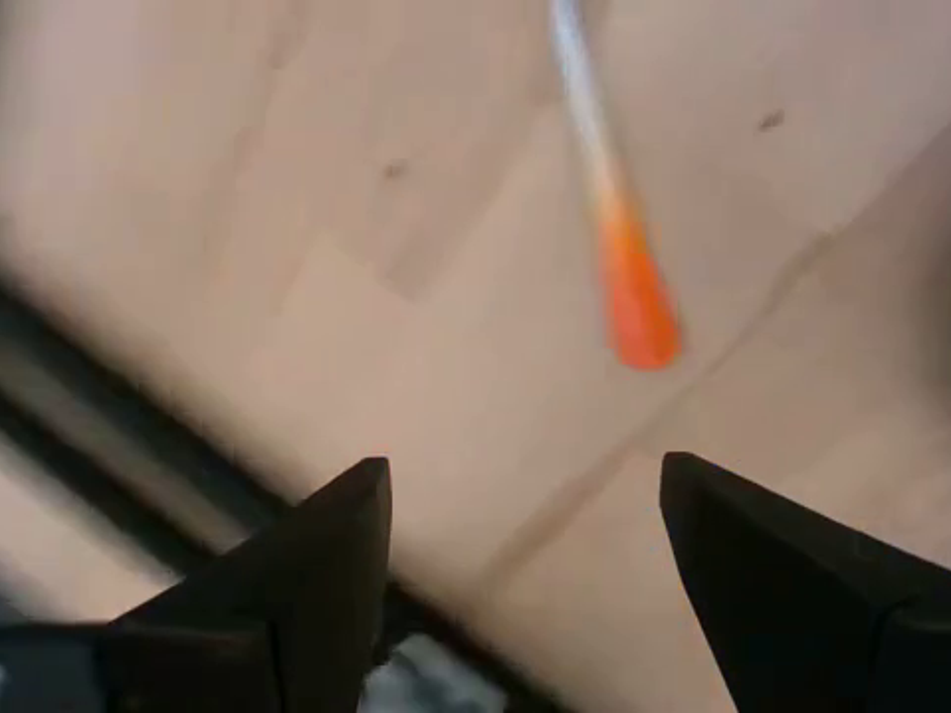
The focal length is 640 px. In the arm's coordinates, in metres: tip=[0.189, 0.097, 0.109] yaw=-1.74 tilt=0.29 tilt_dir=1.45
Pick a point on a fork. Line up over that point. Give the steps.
Fork: at (609, 236)
Where the gripper would land: (597, 290)
Offset right in the picture ~ 0.003 m
Offset up in the picture ~ 0.020 m
Picture right, in the arm's axes = (cos(yaw), sin(yaw)) = (cos(-1.74), sin(-1.74)) = (-0.168, -0.986)
Picture up, in the arm's axes = (-sin(yaw), cos(yaw)) = (0.986, -0.168)
Move = offset right * picture right + offset up * picture up = 0.003 * (-0.168, -0.986) + 0.020 * (0.986, -0.168) = (0.019, -0.006) m
Target = tip + move = (0.189, 0.097) + (0.019, -0.006) = (0.208, 0.091) m
Distance to move = sqrt(0.019**2 + (-0.006)**2) = 0.01992 m
Lined up to begin with (within 0.02 m)? 0.01992 < 0.02, so yes
